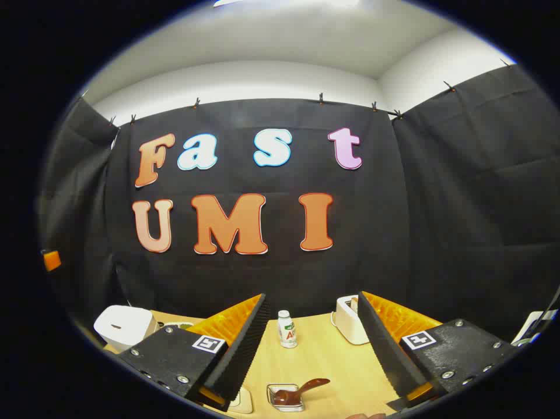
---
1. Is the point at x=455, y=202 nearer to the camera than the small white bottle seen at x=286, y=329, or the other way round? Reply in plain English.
Between the point at x=455, y=202 and the small white bottle seen at x=286, y=329, the nearer to the camera turns out to be the small white bottle seen at x=286, y=329.
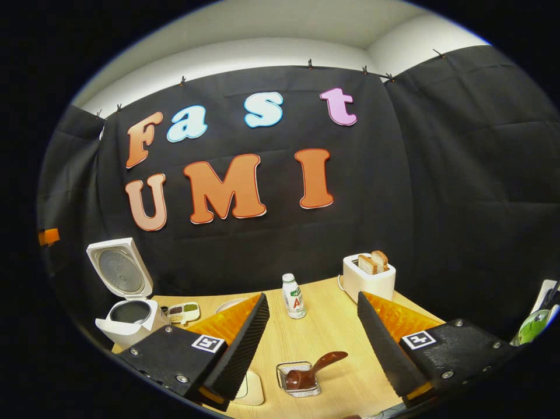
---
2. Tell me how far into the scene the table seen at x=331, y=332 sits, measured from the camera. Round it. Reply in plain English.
The distance from the camera to the table seen at x=331, y=332 is 41 cm.
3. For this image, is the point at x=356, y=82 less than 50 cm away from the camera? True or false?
False
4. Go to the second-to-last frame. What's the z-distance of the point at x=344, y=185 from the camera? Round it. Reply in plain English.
The distance from the camera to the point at x=344, y=185 is 95 cm.
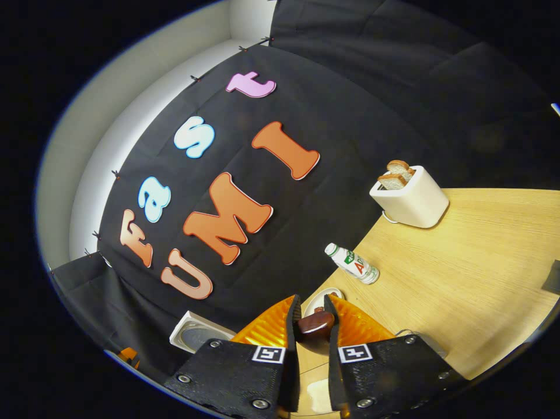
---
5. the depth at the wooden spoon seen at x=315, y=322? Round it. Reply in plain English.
The distance from the camera to the wooden spoon seen at x=315, y=322 is 9 cm.
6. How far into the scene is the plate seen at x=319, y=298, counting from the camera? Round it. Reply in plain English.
The plate seen at x=319, y=298 appears at a camera distance of 59 cm.
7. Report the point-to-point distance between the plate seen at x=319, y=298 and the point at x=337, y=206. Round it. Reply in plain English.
Straight-line distance, the plate seen at x=319, y=298 to the point at x=337, y=206: 43 cm.
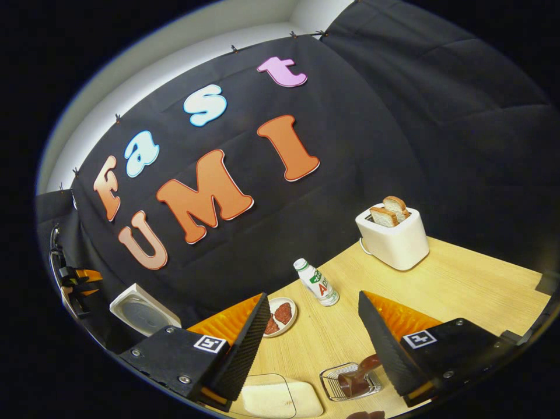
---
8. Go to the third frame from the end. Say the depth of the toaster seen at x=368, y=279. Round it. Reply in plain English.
The distance from the camera to the toaster seen at x=368, y=279 is 45 cm.
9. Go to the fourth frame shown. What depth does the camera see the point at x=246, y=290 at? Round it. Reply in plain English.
The camera sees the point at x=246, y=290 at a depth of 81 cm.
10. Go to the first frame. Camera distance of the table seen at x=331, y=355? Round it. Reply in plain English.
The depth of the table seen at x=331, y=355 is 41 cm.
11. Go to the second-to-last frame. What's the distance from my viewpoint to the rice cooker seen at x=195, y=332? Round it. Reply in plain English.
As far as I can tell, the rice cooker seen at x=195, y=332 is 51 cm from the camera.
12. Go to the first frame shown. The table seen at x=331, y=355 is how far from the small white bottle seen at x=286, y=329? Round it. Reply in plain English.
Measured point to point, the small white bottle seen at x=286, y=329 and the table seen at x=331, y=355 are 18 cm apart.
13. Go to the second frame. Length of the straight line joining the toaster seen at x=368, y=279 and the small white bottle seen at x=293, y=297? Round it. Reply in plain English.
From the toaster seen at x=368, y=279 to the small white bottle seen at x=293, y=297 it is 22 cm.
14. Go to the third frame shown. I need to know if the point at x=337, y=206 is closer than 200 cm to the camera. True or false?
True
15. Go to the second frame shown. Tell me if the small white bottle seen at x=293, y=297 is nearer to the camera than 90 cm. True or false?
True
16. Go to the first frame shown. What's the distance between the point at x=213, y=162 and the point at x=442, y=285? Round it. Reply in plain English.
The straight-line distance between the point at x=213, y=162 and the point at x=442, y=285 is 143 cm.
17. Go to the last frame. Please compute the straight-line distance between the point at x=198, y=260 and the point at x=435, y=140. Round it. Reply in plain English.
Straight-line distance, the point at x=198, y=260 to the point at x=435, y=140: 128 cm.
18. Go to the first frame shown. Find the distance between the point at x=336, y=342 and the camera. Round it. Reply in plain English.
In camera coordinates, the point at x=336, y=342 has a depth of 49 cm.
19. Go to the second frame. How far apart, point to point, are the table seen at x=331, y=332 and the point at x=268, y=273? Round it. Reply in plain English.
Between the table seen at x=331, y=332 and the point at x=268, y=273, the distance is 49 cm.
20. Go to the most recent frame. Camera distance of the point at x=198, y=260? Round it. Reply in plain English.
Along the camera's viewing axis, the point at x=198, y=260 is 78 cm out.
